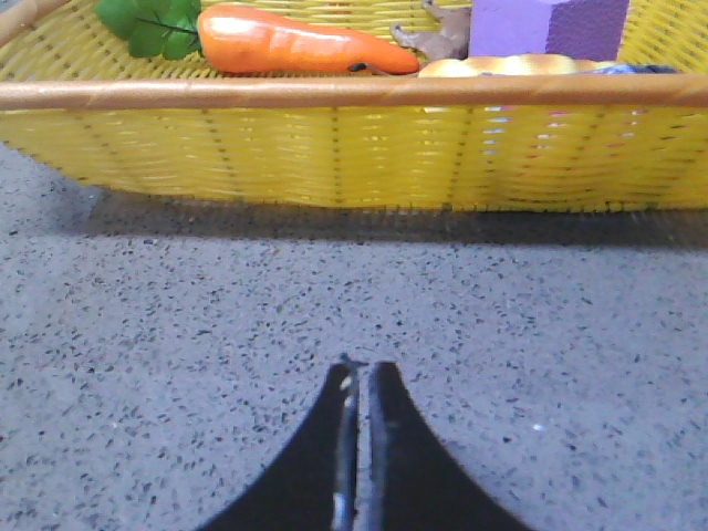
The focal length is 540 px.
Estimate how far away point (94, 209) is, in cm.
24.7
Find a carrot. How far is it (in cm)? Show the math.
Position in the image: (300, 42)
Opposite edges: (199, 39), (385, 40)
Size in pixels = √((385 - 199)² + (40 - 39)²) = 186 px
True size ≈ 12.0 cm
Depth = focal length · true size / size in pixels = 540 · 12.0 / 186 = 34.8 cm
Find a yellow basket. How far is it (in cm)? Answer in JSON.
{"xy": [355, 143], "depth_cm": 19.6}
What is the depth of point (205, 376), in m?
0.17
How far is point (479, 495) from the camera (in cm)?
6.9
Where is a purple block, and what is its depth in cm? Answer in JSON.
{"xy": [548, 23], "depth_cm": 28.0}
